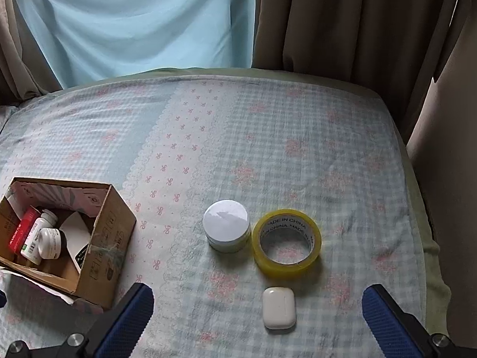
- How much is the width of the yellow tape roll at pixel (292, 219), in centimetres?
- 9.7 centimetres
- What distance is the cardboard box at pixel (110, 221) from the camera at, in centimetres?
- 32.0 centimetres
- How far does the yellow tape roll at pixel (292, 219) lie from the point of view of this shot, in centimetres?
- 37.4 centimetres
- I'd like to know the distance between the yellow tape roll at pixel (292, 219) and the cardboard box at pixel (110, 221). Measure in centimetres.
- 27.2 centimetres
